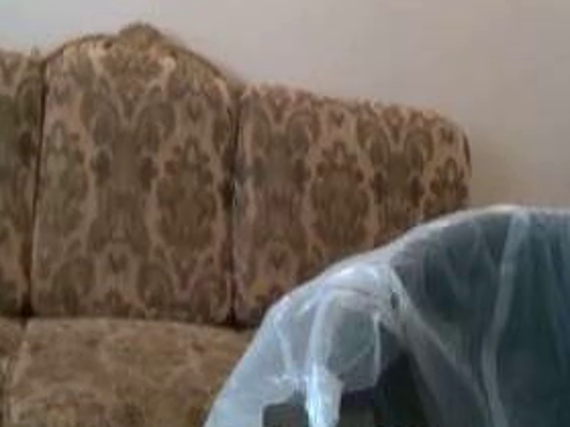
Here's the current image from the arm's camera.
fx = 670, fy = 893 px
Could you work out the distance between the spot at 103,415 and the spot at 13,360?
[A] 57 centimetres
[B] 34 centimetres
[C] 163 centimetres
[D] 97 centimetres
B

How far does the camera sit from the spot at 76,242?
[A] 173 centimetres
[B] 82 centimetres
A

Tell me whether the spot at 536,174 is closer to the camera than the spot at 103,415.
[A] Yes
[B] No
B

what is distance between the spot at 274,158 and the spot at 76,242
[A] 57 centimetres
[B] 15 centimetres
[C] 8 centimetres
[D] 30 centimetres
A

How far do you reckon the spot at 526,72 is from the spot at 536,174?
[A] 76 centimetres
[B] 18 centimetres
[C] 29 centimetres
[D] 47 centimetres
C

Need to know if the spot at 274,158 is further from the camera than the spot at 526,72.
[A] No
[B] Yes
A

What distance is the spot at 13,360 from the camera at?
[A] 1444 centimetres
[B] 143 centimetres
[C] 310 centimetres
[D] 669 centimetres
B

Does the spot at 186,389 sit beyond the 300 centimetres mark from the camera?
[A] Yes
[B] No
B

